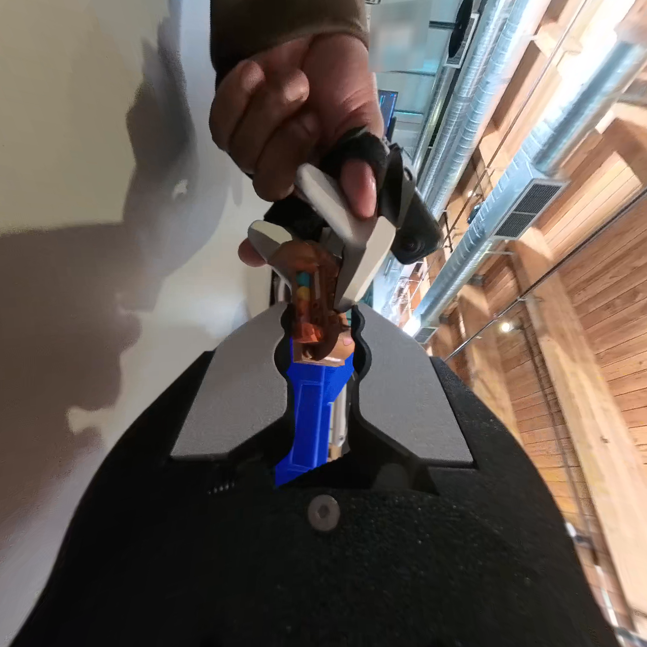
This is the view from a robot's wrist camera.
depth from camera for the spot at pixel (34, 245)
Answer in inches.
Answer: Around 3.5 inches
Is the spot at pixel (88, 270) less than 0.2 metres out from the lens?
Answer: Yes
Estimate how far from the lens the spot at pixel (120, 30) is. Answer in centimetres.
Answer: Around 11.4 centimetres
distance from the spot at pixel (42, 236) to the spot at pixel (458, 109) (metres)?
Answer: Around 6.234 metres
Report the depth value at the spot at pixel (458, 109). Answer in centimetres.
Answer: Around 459.9 centimetres
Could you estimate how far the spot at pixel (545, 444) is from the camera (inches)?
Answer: Around 116.7 inches
